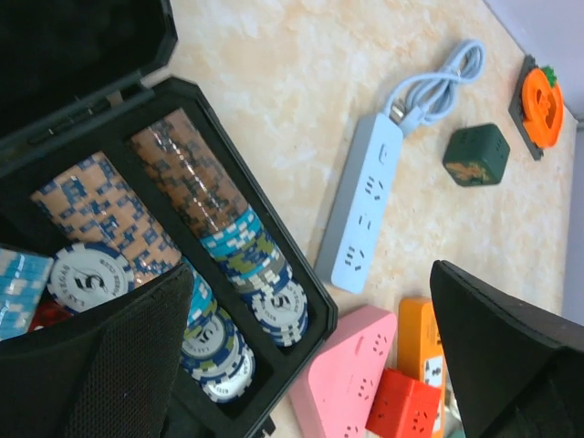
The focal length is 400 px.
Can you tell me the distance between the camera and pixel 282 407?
1.113ft

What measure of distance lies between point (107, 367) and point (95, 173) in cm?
13.0

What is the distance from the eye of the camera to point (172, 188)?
21.6 cm

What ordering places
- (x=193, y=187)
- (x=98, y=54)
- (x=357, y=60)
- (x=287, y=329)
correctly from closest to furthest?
(x=98, y=54) < (x=193, y=187) < (x=287, y=329) < (x=357, y=60)

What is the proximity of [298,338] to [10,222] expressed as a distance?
7.31 inches

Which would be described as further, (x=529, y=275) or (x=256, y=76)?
(x=529, y=275)

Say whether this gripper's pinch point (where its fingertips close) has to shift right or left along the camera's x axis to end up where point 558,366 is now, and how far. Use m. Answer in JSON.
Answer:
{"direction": "right", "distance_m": 0.042}

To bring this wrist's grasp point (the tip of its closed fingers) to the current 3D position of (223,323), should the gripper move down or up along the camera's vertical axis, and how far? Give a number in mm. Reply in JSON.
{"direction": "down", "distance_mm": 44}

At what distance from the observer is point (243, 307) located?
0.251 meters

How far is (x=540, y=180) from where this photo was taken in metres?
0.683

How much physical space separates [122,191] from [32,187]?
0.038 metres

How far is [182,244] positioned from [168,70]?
0.135 meters

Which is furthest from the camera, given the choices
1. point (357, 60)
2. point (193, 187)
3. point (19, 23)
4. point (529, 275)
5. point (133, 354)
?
point (529, 275)

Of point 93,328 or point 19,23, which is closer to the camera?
point 93,328

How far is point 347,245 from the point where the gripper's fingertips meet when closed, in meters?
0.204

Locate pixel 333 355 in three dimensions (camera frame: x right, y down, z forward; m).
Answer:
(0.033, 0.109, 0.312)

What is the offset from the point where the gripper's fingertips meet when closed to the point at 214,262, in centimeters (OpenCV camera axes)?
(-5.4, 0.6, 8.8)

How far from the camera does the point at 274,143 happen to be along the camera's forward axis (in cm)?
33.7

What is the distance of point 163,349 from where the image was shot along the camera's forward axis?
4.62 inches

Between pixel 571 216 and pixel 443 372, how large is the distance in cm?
61.2

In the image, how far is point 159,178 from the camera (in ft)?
0.700

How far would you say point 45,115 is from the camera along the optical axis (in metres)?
0.187

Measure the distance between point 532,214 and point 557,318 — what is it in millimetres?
672

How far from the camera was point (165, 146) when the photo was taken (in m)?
0.212

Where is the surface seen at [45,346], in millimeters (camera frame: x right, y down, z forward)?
(-44, 23, 73)

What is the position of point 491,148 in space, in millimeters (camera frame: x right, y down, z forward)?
(237, -84, 454)

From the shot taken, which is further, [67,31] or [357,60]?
[357,60]
